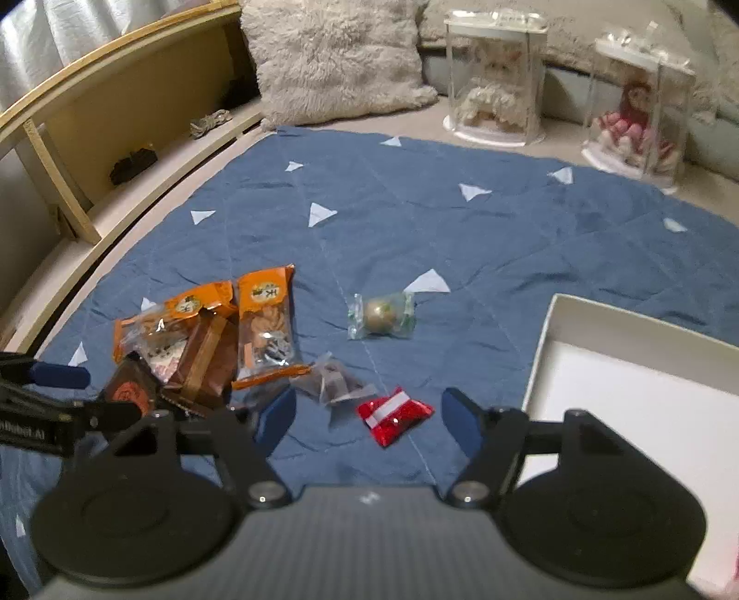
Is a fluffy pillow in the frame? Yep
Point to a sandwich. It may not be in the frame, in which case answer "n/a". n/a
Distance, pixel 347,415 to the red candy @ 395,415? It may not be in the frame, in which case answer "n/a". 3.9 cm
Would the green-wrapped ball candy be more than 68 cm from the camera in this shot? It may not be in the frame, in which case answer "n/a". Nope
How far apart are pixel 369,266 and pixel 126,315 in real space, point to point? 28.3 cm
